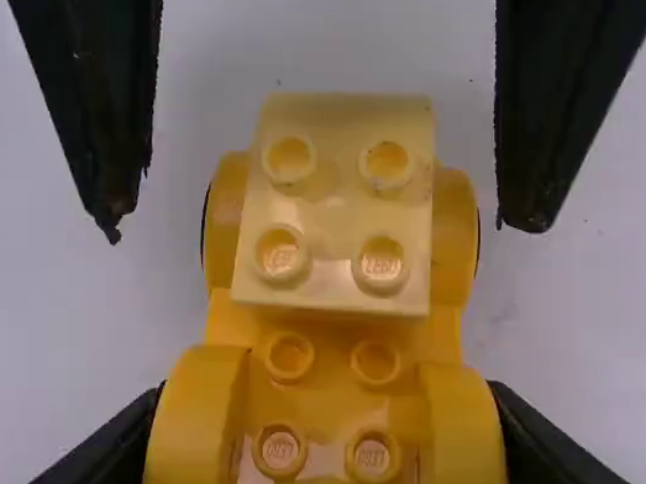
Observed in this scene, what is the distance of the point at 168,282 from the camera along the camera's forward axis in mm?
123

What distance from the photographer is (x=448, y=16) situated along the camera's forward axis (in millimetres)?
186

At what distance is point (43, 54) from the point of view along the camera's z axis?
0.067 metres

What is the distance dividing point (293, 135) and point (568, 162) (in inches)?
1.77

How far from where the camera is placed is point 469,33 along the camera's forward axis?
181 millimetres

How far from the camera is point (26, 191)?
13.7cm

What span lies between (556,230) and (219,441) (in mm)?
107

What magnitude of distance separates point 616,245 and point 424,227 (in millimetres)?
82

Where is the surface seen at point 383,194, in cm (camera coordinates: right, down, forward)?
(1.0, -0.8, 8.2)

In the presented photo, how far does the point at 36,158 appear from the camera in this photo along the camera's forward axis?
14.3cm

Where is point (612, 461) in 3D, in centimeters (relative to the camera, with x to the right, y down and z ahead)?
(6.2, 4.7, 10.4)

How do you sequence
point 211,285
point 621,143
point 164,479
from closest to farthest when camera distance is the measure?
point 164,479
point 211,285
point 621,143

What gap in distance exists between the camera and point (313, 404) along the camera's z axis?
0.085 metres

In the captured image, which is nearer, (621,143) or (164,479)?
(164,479)

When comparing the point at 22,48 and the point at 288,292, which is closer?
the point at 288,292

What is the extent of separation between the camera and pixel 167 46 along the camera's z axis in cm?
17.2

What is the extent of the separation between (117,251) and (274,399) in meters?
0.067

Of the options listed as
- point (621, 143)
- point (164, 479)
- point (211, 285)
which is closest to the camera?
point (164, 479)

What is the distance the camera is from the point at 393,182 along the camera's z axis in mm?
81

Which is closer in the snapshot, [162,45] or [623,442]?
[623,442]

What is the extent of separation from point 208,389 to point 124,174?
3.7 centimetres

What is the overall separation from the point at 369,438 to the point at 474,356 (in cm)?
4.4

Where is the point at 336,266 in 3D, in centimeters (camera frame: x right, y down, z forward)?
(0.2, 0.4, 8.0)
